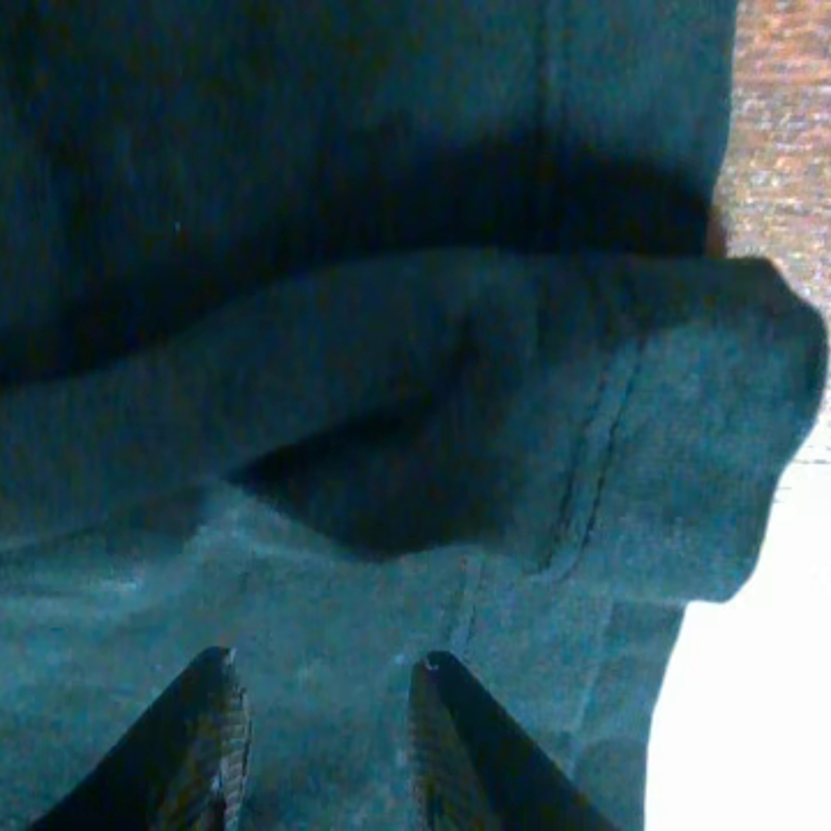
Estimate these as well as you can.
Q: in the gripper's own frame, how should the end effector translate to align with the cloth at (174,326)?
Just 23 millimetres left and 36 millimetres up.
What's the forward offset of the cloth from the fingertips along the tool axis?
About 38 millimetres along the axis.
